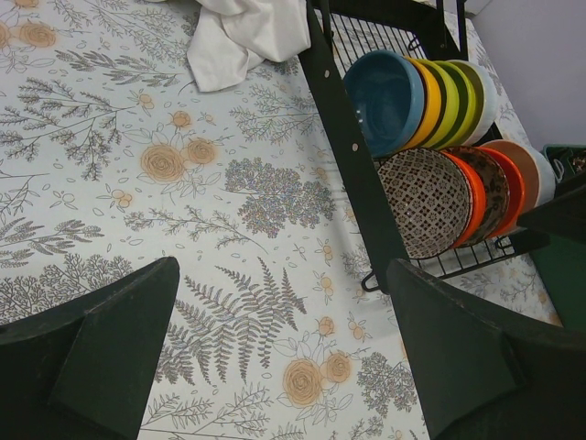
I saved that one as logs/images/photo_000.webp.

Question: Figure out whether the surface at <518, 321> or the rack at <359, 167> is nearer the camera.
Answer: the surface at <518, 321>

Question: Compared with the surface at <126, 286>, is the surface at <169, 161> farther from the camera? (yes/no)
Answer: yes

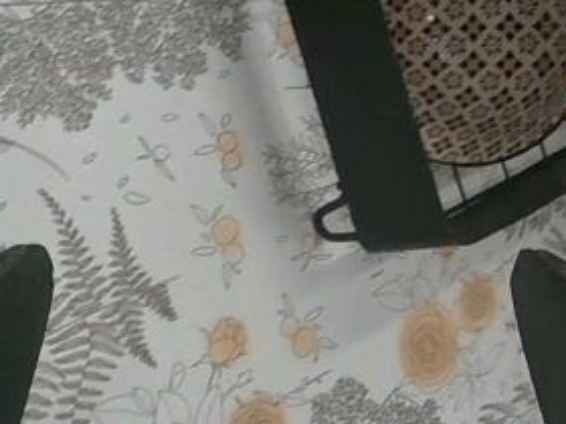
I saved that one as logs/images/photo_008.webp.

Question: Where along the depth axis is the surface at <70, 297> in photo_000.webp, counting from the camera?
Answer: approx. 262 mm

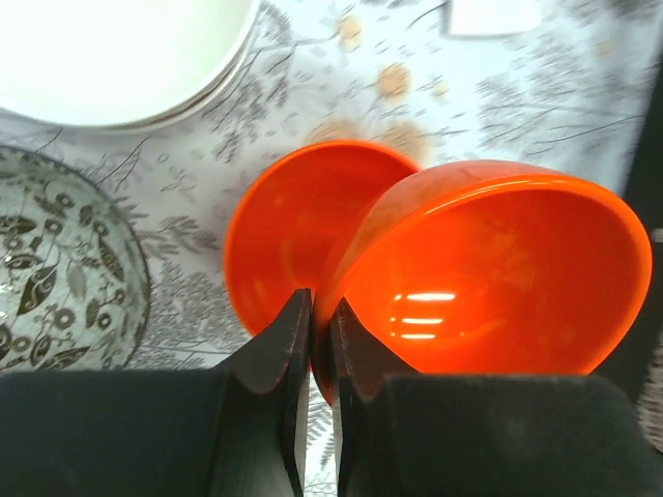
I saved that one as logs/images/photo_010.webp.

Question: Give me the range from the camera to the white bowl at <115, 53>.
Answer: approx. 204 mm

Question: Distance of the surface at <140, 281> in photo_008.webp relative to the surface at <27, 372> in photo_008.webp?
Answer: approx. 157 mm

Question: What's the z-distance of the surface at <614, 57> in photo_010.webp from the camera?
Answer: approx. 262 mm

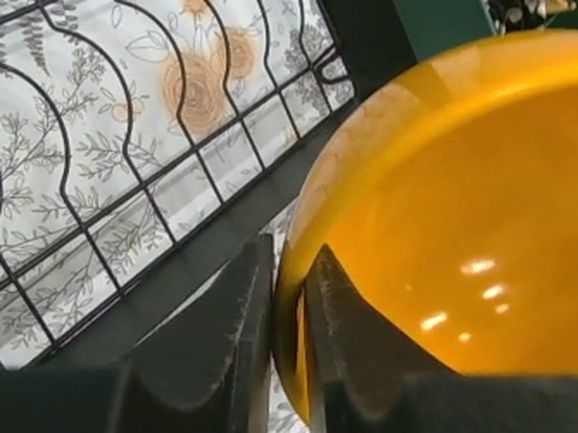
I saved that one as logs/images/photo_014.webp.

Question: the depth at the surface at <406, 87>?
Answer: approx. 124 mm

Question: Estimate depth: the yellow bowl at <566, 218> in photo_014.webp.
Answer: approx. 170 mm

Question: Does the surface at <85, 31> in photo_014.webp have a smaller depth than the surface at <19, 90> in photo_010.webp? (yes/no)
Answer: no

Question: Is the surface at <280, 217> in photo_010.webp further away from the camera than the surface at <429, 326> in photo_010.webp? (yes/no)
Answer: yes

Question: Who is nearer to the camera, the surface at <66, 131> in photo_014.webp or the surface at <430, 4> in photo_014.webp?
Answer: the surface at <66, 131> in photo_014.webp

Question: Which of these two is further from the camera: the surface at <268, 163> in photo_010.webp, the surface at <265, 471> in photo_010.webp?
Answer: the surface at <268, 163> in photo_010.webp

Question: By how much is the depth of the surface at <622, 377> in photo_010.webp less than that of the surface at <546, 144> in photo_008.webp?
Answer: 216 mm

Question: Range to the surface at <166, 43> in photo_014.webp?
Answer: approx. 352 mm

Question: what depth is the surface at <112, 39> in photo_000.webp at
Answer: approx. 356 mm

